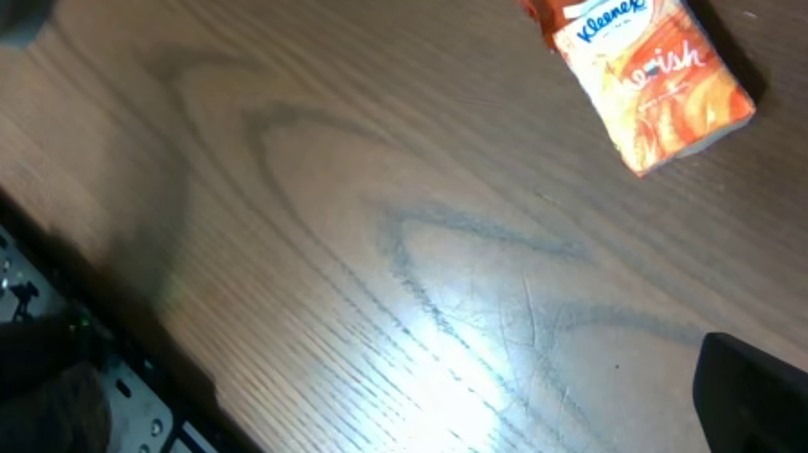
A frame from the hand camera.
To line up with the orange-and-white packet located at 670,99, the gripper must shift right.
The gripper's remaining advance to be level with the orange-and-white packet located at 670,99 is 16 centimetres.
